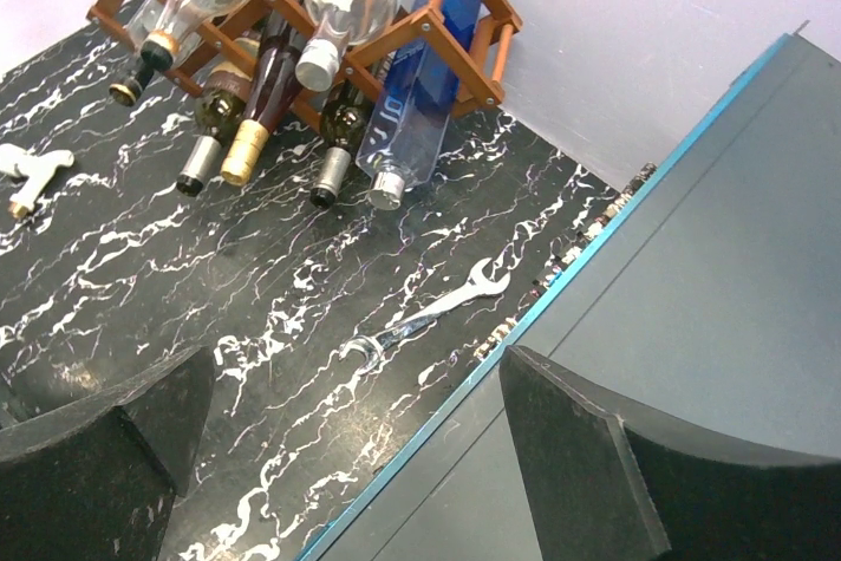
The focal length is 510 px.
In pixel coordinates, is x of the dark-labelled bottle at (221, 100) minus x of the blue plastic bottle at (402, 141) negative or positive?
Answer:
negative
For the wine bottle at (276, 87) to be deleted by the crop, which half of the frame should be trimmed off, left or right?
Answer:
left
